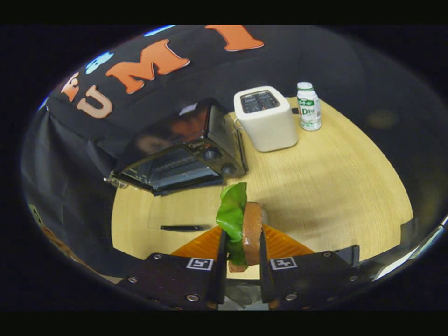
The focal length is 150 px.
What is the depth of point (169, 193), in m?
0.479
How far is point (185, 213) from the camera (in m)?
0.406
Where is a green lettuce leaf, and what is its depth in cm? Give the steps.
Position in the image: (233, 210)
Endpoints: (217, 223), (242, 223)
Apparent span = 242 − 217 = 25 px
True span ≈ 2.0 cm
Distance from the camera = focal length × true span / apparent span = 150 × 2.0 / 25 = 12.0 cm
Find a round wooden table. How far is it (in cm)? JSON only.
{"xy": [336, 186], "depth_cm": 29.5}
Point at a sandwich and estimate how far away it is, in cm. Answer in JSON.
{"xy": [253, 231], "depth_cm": 11.1}
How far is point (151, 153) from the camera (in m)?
0.294
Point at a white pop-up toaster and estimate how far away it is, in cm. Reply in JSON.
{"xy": [266, 118], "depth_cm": 29.8}
